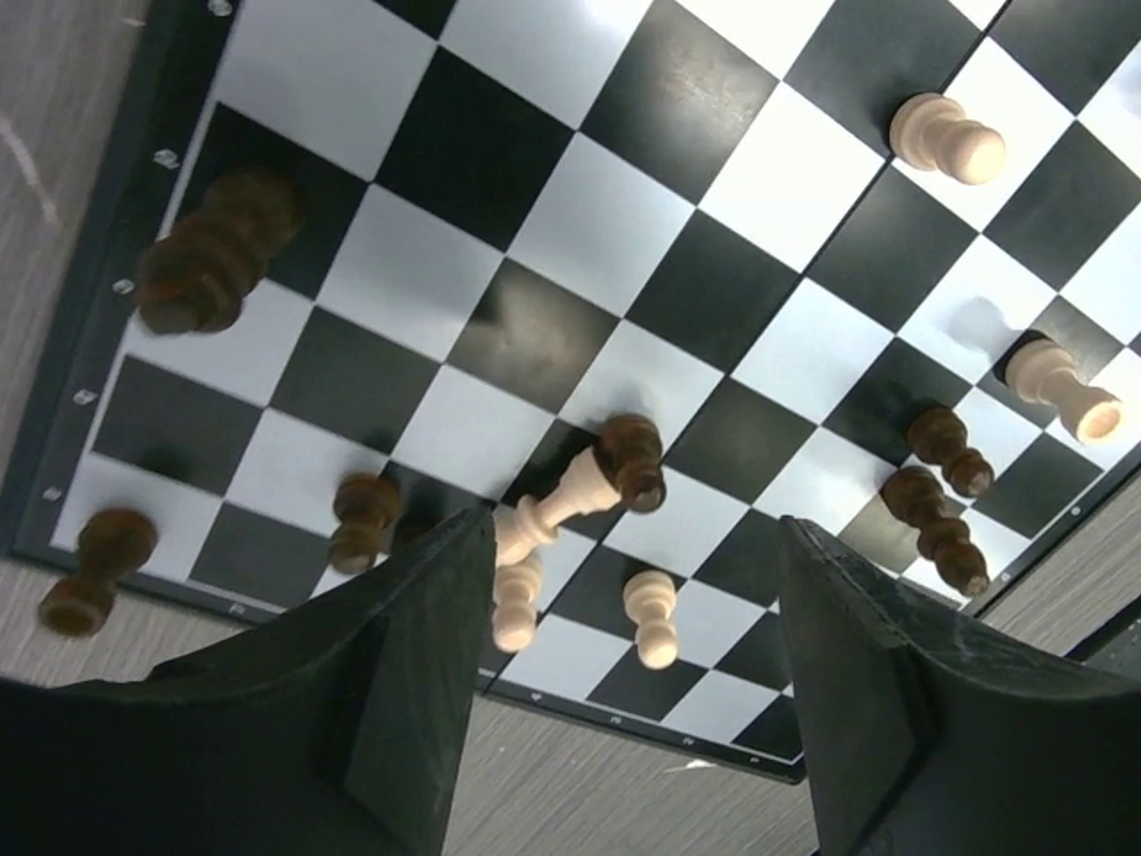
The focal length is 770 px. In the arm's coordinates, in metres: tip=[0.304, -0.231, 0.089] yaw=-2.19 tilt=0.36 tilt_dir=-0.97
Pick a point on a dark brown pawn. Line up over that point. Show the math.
Dark brown pawn: pixel (118, 539)
Spot straight below the gripper: (603, 391)
Offset right in the picture ~ -0.123 m
Offset up in the picture ~ -0.030 m
Picture right, in the arm's axes = (cos(yaw), sin(yaw)) = (cos(-2.19), sin(-2.19)) = (-0.580, -0.814)
Picture up, in the arm's axes = (-sin(yaw), cos(yaw)) = (0.814, -0.580)
Move = offset right * picture right + offset up * picture up = -0.123 * (-0.580, -0.814) + (-0.030) * (0.814, -0.580) = (0.047, 0.118) m
Target = tip + move = (0.304, -0.231) + (0.047, 0.118) = (0.351, -0.113) m
Length of the move = sqrt(0.047**2 + 0.118**2) = 0.127 m
Already lined up (within 0.02 m)? 0.127 >= 0.02, so no
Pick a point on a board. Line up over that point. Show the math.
Board: pixel (621, 227)
Spot straight below the gripper: (603, 391)
Offset right in the picture ~ 0.005 m
Offset up in the picture ~ 0.041 m
Picture right, in the arm's axes = (cos(yaw), sin(yaw)) = (cos(-2.19), sin(-2.19)) = (-0.580, -0.814)
Picture up, in the arm's axes = (-sin(yaw), cos(yaw)) = (0.814, -0.580)
Move = offset right * picture right + offset up * picture up = 0.005 * (-0.580, -0.814) + 0.041 * (0.814, -0.580) = (0.030, -0.028) m
Target = tip + move = (0.304, -0.231) + (0.030, -0.028) = (0.334, -0.259) m
Length of the move = sqrt(0.030**2 + (-0.028)**2) = 0.041 m
Already lined up (within 0.02 m)? 0.041 >= 0.02, so no
